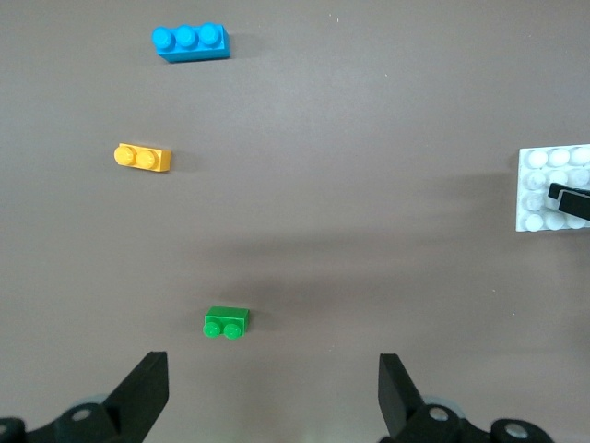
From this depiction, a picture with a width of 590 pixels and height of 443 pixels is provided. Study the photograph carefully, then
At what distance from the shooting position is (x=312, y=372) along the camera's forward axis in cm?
61.1

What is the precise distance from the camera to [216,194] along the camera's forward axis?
55.7cm

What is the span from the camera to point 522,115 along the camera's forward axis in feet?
1.724

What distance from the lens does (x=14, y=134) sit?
1.786 feet

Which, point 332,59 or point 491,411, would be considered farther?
point 491,411

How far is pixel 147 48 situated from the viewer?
0.519 m

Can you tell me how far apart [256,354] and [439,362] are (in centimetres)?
31.0

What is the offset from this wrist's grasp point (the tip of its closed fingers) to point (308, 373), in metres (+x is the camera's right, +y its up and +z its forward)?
(0.028, -0.191, 0.447)

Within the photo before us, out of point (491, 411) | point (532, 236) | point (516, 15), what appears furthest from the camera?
point (491, 411)

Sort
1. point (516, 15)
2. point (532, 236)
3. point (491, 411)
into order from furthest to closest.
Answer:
point (491, 411) > point (532, 236) > point (516, 15)

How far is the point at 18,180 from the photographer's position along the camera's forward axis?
0.557 m

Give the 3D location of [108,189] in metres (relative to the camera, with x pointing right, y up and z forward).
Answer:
(-0.298, 0.056, 0.559)

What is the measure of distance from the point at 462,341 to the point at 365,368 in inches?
6.60

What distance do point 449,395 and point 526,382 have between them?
13.2 cm

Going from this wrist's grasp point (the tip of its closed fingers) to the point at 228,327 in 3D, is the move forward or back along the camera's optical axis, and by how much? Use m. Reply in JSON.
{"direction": "forward", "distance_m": 0.382}

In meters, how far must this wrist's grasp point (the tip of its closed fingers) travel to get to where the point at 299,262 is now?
0.410

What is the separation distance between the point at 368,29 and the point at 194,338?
1.819 ft

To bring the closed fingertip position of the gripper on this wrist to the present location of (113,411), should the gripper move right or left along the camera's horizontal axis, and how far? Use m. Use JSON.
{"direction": "left", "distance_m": 0.048}

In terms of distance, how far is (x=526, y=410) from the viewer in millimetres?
614

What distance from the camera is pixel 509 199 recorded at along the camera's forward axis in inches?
21.61

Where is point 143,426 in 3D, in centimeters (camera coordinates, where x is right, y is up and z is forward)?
(-5.6, -7.3, 12.9)

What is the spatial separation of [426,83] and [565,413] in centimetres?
60.6

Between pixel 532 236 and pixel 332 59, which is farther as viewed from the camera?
pixel 532 236

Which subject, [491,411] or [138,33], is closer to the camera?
[138,33]

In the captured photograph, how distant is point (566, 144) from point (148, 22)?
2.109 feet

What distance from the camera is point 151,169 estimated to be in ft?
1.683

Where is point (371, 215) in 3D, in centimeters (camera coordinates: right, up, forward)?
(11.5, 1.6, 55.7)
